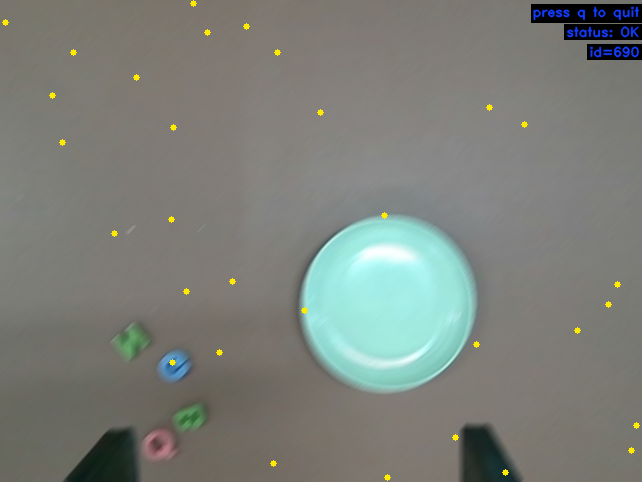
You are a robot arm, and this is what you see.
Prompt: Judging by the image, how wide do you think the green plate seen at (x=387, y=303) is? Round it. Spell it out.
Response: twenty centimetres

